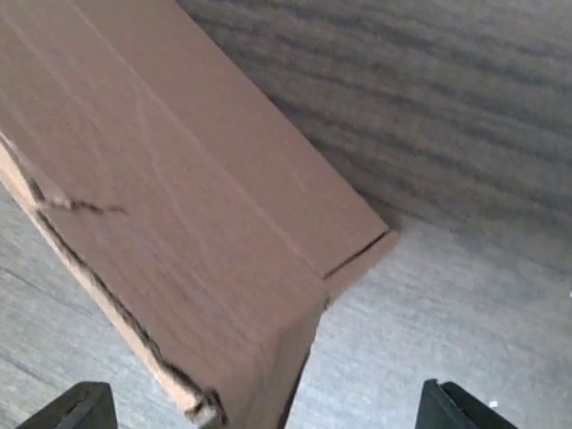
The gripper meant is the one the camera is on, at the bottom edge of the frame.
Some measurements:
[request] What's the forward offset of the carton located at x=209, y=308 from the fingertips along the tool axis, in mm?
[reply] 5
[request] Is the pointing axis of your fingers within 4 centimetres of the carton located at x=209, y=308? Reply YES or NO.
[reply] YES
